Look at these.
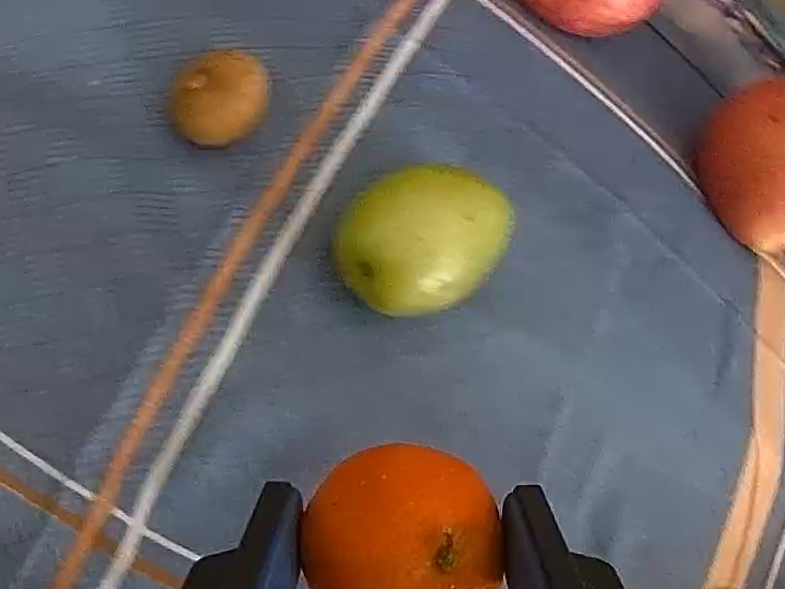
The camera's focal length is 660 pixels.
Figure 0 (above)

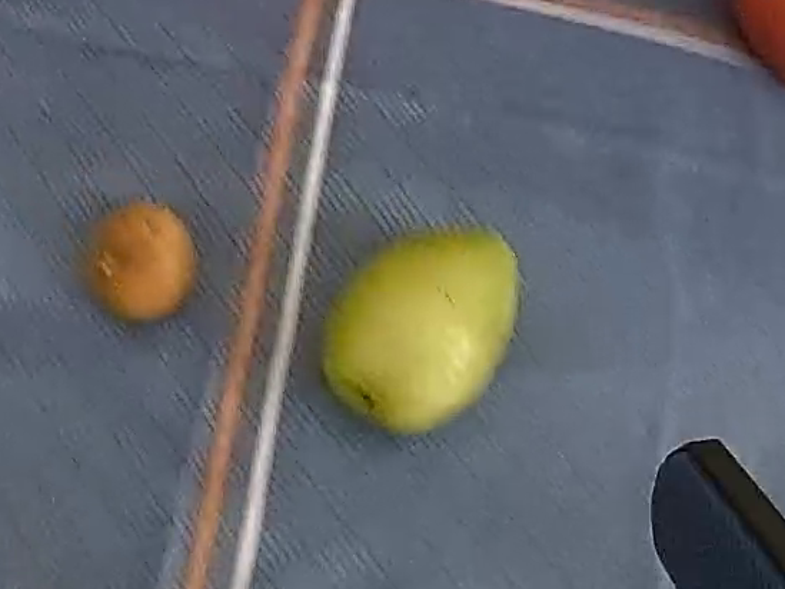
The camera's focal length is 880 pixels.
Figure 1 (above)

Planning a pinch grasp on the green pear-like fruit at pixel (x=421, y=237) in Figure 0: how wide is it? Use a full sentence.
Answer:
The breadth of the green pear-like fruit at pixel (x=421, y=237) in Figure 0 is about 0.046 metres.
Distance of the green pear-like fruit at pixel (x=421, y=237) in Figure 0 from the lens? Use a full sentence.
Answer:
The distance between the camera and the green pear-like fruit at pixel (x=421, y=237) in Figure 0 comes out to 0.160 metres.
